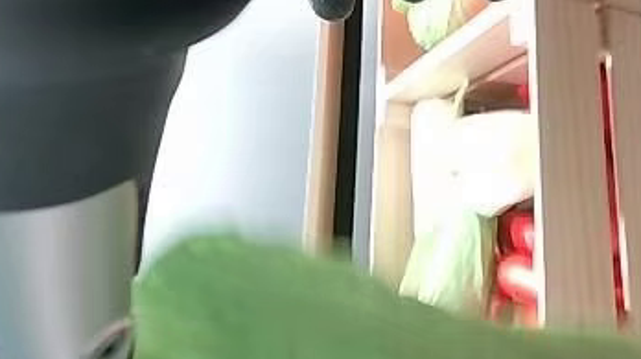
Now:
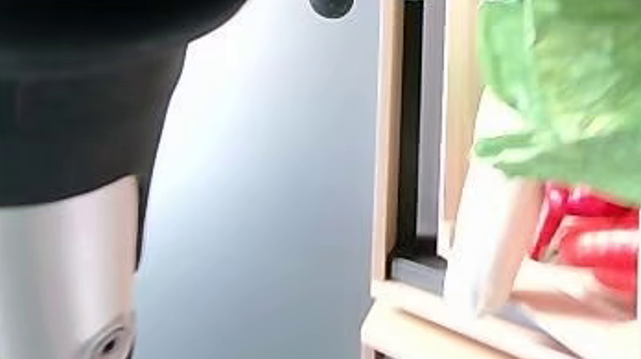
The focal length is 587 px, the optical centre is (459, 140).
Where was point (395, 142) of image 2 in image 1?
hidden
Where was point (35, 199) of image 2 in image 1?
on the gripper
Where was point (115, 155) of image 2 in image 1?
on the gripper
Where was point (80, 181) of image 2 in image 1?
on the gripper
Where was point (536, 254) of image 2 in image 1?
out of view
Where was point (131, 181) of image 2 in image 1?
on the gripper
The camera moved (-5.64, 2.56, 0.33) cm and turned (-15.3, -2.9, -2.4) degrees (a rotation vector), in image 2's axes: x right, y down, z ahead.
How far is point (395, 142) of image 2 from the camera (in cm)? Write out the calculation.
Match in image 1: hidden, so can't triangulate
Depth ~ 83.5 cm
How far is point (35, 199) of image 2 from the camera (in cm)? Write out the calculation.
Match in image 1: it moves with the camera, so can't triangulate
Depth ~ 5.9 cm
